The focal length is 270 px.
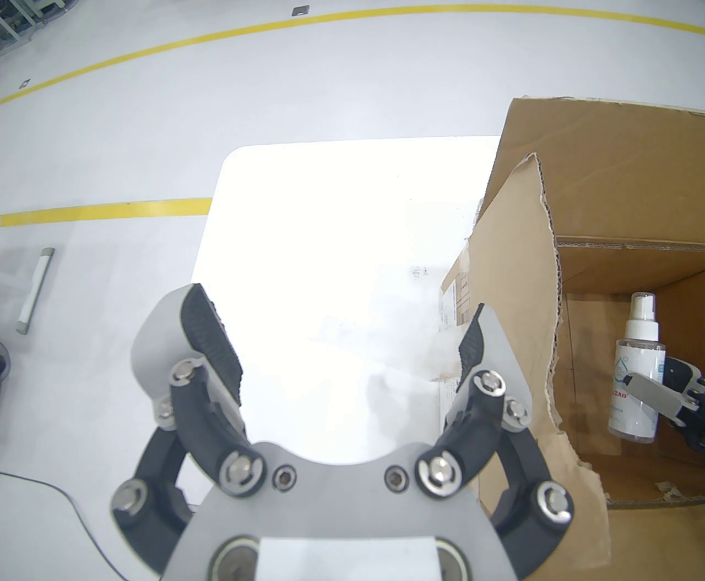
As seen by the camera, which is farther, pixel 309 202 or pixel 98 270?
pixel 98 270

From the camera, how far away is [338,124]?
132.1cm

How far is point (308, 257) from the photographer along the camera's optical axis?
46.0cm

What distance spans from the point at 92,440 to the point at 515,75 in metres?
2.645

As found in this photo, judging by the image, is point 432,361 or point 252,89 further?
point 252,89

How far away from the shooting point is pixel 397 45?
4.724 feet

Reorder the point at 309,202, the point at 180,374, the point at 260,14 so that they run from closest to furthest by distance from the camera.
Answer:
the point at 180,374, the point at 309,202, the point at 260,14

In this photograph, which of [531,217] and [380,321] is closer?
[531,217]

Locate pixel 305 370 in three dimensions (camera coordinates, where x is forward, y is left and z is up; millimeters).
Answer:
(407, 59, -119)

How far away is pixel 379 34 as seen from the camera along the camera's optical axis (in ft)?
4.882

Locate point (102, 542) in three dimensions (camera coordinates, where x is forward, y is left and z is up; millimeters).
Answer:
(902, 952, -986)

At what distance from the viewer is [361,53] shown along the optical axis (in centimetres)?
145.6

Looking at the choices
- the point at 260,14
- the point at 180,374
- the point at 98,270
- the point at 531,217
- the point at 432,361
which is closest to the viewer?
the point at 180,374

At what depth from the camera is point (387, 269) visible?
43.6 centimetres

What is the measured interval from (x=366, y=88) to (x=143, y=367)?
5.637ft

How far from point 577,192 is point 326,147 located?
437 mm

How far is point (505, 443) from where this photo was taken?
8.1 cm

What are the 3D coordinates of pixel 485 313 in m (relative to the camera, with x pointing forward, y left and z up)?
(0.112, -0.061, -0.009)

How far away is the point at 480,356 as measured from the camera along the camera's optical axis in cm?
9.7

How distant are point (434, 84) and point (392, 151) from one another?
1222 millimetres

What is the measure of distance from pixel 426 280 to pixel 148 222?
1.471 meters

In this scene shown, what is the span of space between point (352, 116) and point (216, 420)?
157.0 cm

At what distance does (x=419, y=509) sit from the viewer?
54mm
